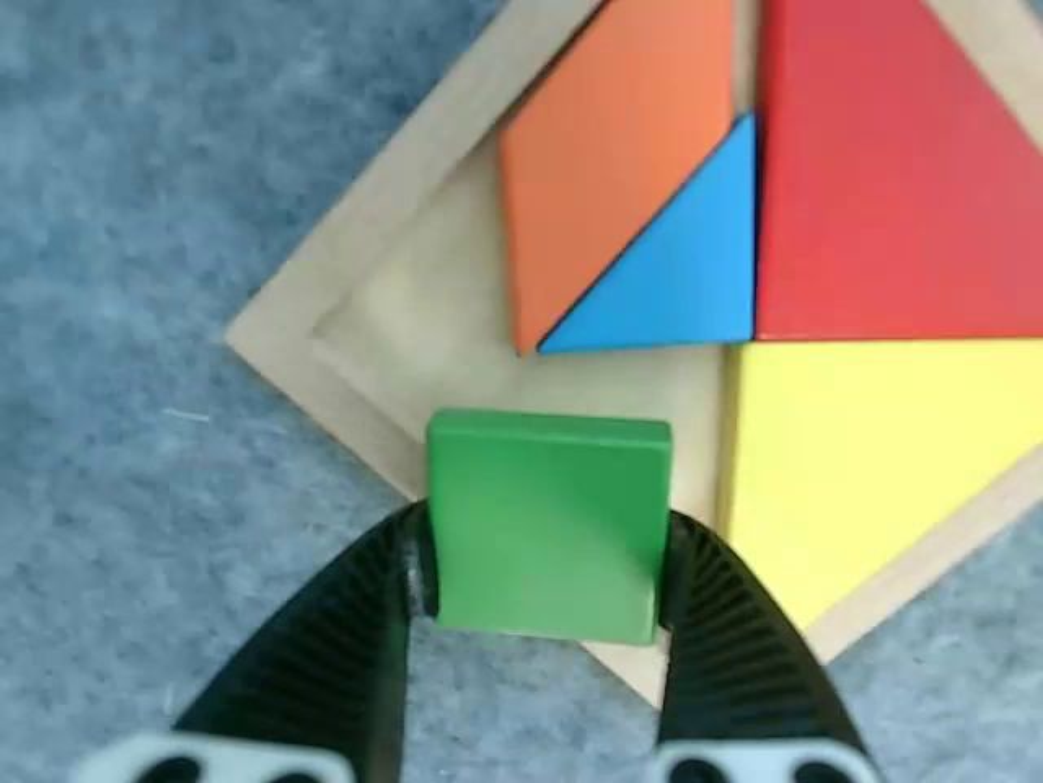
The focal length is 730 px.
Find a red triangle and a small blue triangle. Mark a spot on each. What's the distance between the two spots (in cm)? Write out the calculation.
Red triangle: pixel (897, 162), depth ≈ 11.1 cm
Small blue triangle: pixel (685, 269), depth ≈ 11.6 cm
Gap across the image ≈ 3.5 cm
Depth gap = 11.6 - 11.1 = 0.5 cm
Distance = sqrt(gap across the image^2 + depth gap^2) = sqrt(3.5^2 + 0.5^2) = 3.5 cm
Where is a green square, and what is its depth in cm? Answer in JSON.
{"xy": [548, 522], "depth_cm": 10.9}
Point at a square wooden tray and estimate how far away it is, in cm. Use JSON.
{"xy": [326, 351], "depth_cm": 12.5}
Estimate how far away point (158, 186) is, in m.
0.122
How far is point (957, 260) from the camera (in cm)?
11.6
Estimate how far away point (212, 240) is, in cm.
12.5
